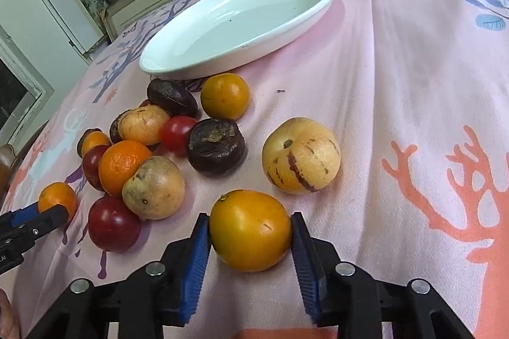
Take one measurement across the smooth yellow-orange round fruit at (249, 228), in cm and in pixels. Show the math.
True span ≈ 3.7 cm
Endpoints: (246, 272), (253, 190)
Apparent span = √((253 - 246)² + (272 - 190)²) = 82 px
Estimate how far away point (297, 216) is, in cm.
11.3
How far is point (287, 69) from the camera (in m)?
0.21
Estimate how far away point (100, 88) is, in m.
0.42
